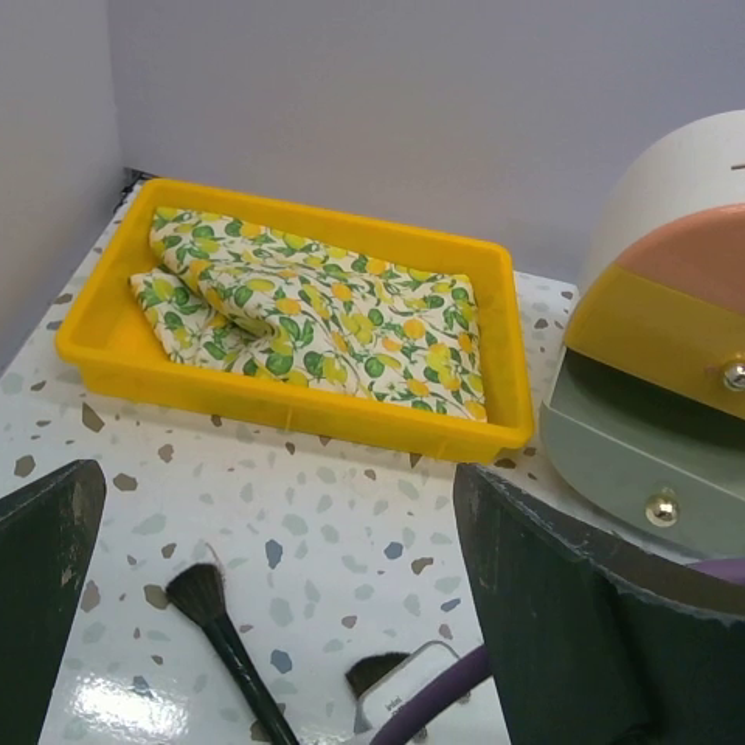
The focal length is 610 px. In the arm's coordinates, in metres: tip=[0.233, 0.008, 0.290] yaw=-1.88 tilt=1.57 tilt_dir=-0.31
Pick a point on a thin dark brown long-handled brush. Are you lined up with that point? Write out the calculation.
Thin dark brown long-handled brush: pixel (196, 590)
Where the gripper would land if lowered vertically: (235, 730)
Offset right in the image ≈ -0.031 m
Offset up in the image ≈ 0.079 m
Image right, in the arm's axes = (cos(yaw), sin(yaw)) = (cos(-1.88), sin(-1.88)) = (-0.304, -0.953)
Image up, in the arm's axes = (-sin(yaw), cos(yaw)) = (0.953, -0.304)
Move = offset right * image right + offset up * image up = -0.031 * (-0.304, -0.953) + 0.079 * (0.953, -0.304) = (0.085, 0.006) m
Goal = tip + move = (0.233, 0.008) + (0.085, 0.006) = (0.318, 0.014) m
Distance to move = sqrt(0.085^2 + 0.006^2) = 0.085 m
Lined up (within 0.02 m)? 0.085 >= 0.02, so no
